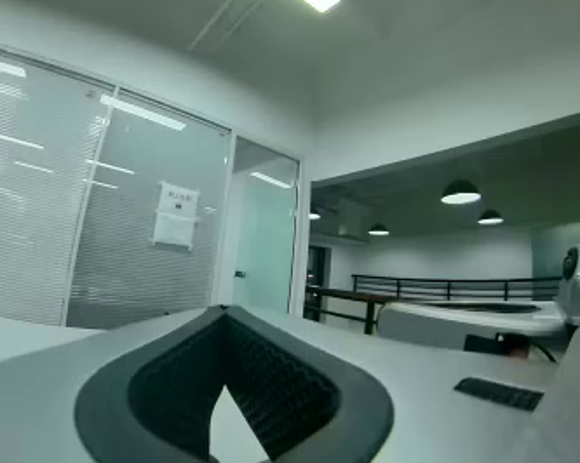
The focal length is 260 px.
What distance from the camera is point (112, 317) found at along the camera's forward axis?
1.59 meters

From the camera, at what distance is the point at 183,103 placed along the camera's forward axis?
6.459 ft

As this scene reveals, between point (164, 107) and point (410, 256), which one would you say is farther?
point (410, 256)

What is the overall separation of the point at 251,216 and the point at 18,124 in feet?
7.22

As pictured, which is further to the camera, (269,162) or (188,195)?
(269,162)

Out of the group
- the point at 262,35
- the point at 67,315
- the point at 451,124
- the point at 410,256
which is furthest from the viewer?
the point at 410,256

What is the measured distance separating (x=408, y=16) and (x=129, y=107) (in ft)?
9.88

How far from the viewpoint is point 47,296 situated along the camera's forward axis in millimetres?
1271

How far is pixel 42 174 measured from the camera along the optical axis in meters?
1.22

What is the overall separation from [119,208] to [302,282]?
2005 millimetres

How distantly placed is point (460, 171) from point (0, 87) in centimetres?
664.6

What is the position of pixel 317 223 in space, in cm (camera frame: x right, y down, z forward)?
(69.3, -18.7, 667.5)

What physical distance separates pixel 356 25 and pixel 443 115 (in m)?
1.40

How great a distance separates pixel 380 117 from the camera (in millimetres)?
2581

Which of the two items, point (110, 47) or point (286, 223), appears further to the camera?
point (286, 223)

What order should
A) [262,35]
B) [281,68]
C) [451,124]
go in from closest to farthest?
[451,124], [262,35], [281,68]

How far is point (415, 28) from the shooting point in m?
2.26

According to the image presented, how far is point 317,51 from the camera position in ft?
9.34

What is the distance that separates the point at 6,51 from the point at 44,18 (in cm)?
44.8

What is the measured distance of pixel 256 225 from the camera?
8.983 ft

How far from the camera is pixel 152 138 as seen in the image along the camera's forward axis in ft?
5.84

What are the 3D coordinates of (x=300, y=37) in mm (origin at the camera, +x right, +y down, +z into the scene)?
(231, -2231, 2604)

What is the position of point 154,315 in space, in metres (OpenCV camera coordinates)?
(-0.995, 0.684, 1.823)
